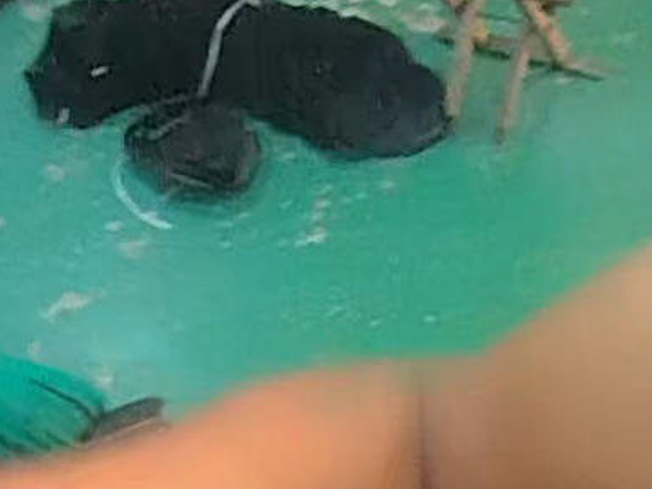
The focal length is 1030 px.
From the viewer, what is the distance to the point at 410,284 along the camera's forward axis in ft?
4.542

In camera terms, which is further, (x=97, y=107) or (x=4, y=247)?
(x=97, y=107)

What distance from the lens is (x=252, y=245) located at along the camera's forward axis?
1.418 metres

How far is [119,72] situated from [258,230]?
0.329 m

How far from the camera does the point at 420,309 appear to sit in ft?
4.496

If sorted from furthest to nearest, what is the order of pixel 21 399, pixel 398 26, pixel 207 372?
pixel 398 26 → pixel 207 372 → pixel 21 399

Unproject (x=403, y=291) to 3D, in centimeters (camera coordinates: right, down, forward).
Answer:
(10.2, 6.2, 137.9)

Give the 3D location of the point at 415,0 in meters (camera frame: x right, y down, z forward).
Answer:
(0.147, -0.403, 1.708)

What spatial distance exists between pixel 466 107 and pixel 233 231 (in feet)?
1.440

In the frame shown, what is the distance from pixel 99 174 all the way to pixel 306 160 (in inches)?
11.85

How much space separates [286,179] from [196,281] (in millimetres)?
215

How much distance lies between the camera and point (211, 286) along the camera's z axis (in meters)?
1.386

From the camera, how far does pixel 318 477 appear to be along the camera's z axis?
297 millimetres

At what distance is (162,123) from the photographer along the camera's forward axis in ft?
5.038

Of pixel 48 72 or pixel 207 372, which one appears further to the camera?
pixel 48 72

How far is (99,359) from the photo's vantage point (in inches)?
52.66

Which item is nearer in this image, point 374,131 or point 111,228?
point 111,228

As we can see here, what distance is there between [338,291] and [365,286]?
37mm

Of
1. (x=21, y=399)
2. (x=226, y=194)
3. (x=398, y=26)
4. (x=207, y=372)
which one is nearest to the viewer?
(x=21, y=399)

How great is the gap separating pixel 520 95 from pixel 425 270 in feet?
1.162

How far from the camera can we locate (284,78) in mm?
1546

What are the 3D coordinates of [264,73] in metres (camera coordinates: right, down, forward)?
(-0.093, -0.256, 1.541)

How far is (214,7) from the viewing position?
59.28 inches
